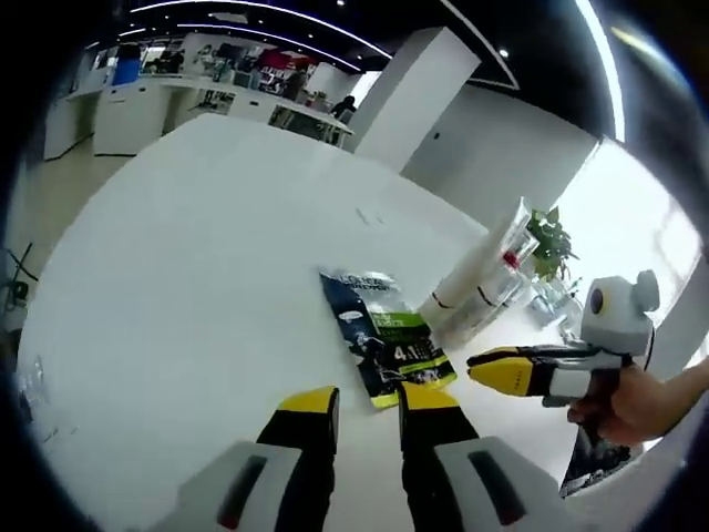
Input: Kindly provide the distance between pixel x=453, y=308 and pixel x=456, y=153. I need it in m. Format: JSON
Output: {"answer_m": 3.249}
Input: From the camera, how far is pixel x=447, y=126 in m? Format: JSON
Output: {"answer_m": 2.820}
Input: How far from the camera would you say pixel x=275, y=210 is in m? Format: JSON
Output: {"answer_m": 0.295}
